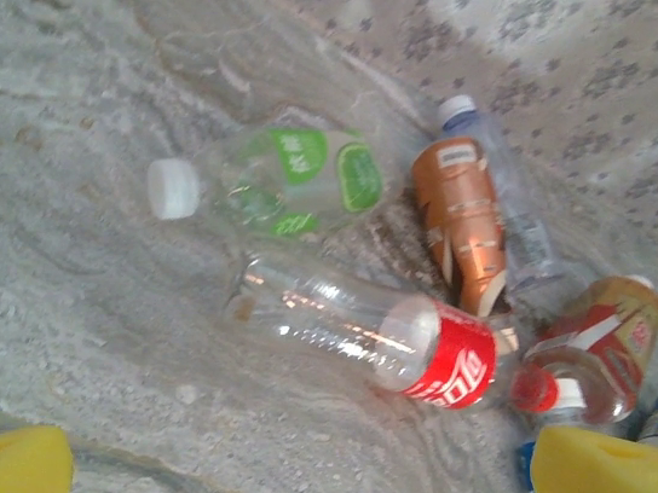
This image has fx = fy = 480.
**Which side edge of the image, right or left, would the orange-brown labelled bottle seen at <452, 181> reach first if pushed sideways along the shortest route out?**
Right.

**If x were measured rightward from the left edge, which of the orange-brown labelled bottle seen at <452, 181> and the image centre would have the higher x, the centre or the object?**
The object.

